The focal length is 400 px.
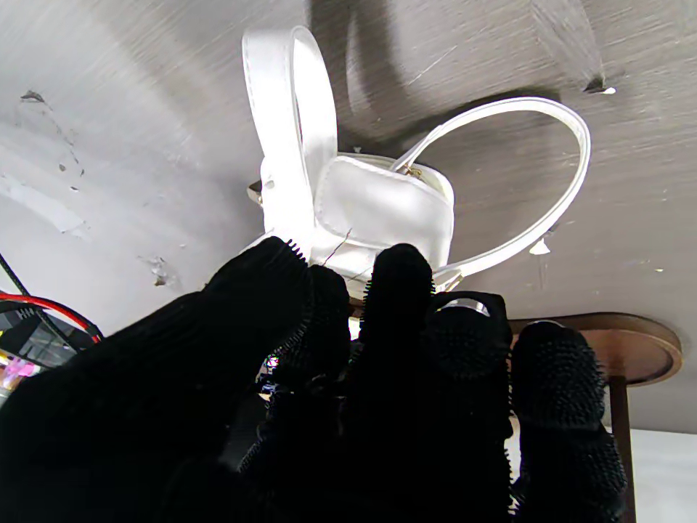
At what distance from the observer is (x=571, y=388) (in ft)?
0.278

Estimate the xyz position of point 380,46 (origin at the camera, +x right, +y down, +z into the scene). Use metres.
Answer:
(0.016, -0.105, 0.199)

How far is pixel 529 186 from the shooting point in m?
0.239

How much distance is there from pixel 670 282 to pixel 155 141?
1.276ft

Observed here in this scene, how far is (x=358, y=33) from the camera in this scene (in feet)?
0.647

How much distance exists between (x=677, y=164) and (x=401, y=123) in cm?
14.6

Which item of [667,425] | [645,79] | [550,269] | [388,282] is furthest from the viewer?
[667,425]

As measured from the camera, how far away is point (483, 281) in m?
0.336

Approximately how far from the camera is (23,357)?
2046 mm

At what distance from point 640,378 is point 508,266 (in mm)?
203

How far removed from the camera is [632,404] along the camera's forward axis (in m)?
0.445

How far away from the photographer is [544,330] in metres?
0.092

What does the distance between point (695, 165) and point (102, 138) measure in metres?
0.398

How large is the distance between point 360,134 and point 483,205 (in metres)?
0.094

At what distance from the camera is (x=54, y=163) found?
375 millimetres

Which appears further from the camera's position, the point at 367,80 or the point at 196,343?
the point at 367,80

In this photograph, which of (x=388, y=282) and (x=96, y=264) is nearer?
(x=388, y=282)

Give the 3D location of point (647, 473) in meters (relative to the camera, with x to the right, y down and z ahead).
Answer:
(0.371, 0.262, 0.466)

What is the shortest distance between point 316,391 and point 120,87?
0.878ft

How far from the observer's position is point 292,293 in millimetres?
84

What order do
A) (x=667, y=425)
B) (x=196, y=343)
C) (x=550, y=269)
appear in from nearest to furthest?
(x=196, y=343)
(x=550, y=269)
(x=667, y=425)

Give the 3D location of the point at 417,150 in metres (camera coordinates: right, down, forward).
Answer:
(0.041, -0.065, 0.237)

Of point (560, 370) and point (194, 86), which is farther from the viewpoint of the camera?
point (194, 86)
